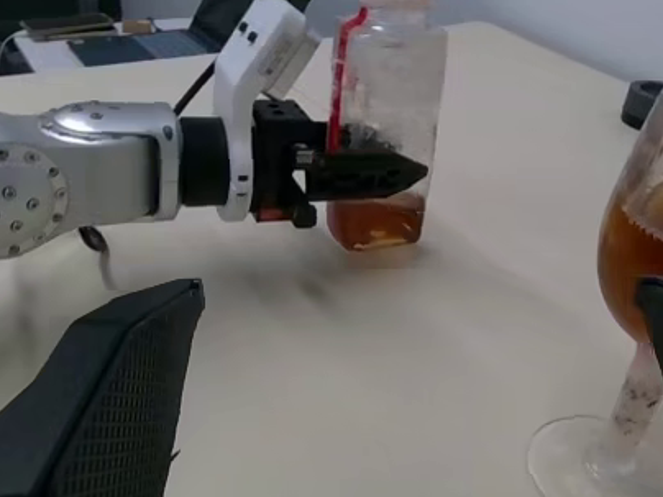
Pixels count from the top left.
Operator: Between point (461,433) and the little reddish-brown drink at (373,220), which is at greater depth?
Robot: The little reddish-brown drink at (373,220), it's more distant.
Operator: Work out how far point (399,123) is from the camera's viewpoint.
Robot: Somewhere near 34.1 cm.
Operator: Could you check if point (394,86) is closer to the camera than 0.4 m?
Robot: yes
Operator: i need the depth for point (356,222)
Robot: The depth is 37.3 cm.
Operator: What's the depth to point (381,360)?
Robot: About 31.9 cm.
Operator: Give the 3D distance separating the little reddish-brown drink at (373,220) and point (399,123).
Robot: They're about 6.1 cm apart.
